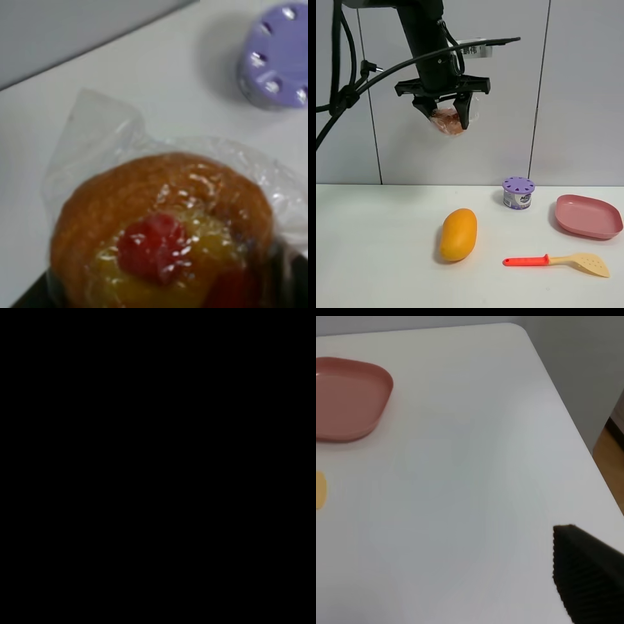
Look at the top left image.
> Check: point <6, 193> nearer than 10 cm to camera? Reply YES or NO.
NO
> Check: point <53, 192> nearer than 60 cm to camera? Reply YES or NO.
YES
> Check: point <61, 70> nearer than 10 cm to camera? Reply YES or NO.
NO
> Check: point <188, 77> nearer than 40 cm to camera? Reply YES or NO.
YES
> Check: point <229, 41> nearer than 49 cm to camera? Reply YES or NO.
YES
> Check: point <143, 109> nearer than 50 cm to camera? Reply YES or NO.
YES
